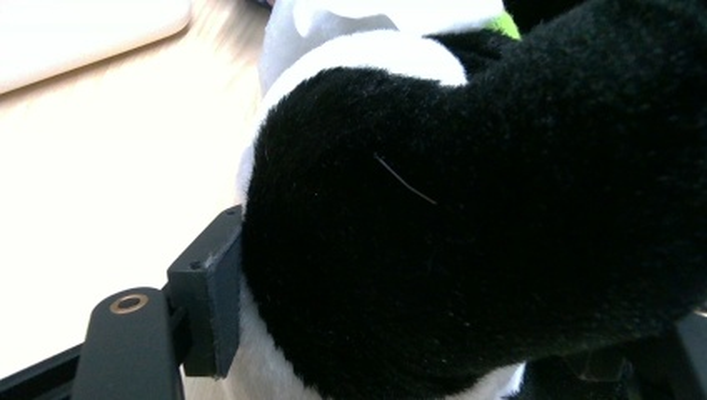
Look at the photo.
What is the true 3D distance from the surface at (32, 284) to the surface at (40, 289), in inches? 0.2 inches
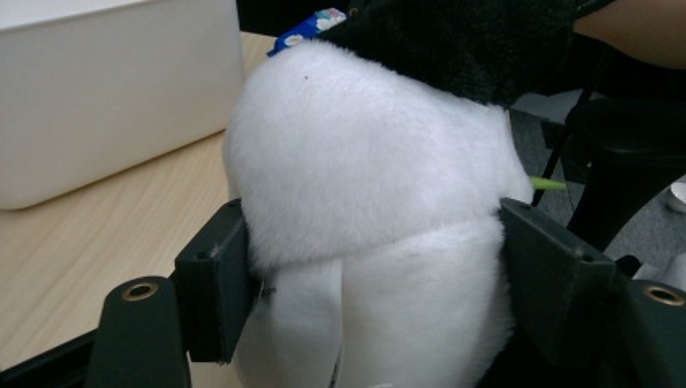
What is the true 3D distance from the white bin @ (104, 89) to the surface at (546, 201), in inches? 51.1 inches
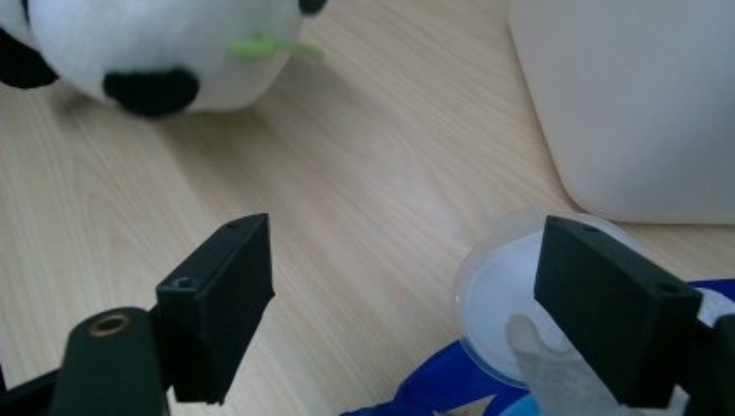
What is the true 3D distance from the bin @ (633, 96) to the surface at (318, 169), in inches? 7.1 inches
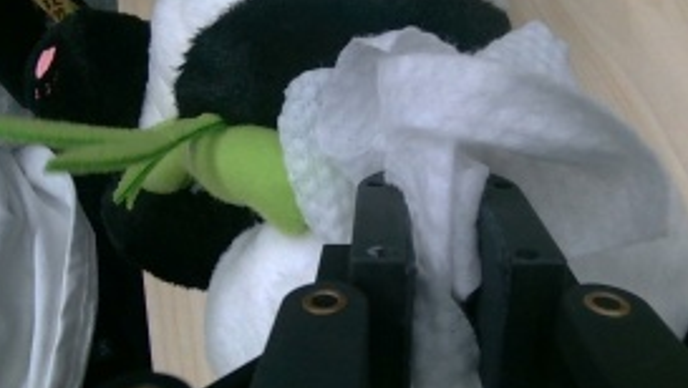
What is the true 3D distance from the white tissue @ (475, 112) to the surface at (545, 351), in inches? 1.7 inches
